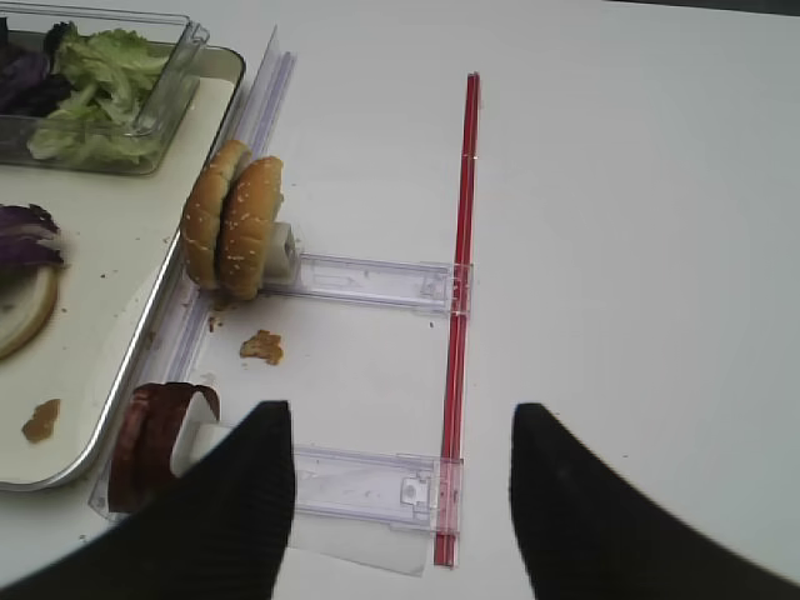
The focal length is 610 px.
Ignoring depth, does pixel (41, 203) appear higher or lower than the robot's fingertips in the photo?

Higher

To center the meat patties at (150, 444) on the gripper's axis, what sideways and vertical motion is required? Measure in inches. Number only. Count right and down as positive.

(-4.5, 4.2)

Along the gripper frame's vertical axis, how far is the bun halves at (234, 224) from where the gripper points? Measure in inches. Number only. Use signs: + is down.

1.0

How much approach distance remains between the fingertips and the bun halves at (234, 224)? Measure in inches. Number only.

8.3

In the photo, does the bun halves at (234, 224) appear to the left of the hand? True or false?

True

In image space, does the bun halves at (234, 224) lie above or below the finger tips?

Above

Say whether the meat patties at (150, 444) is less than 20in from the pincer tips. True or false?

True

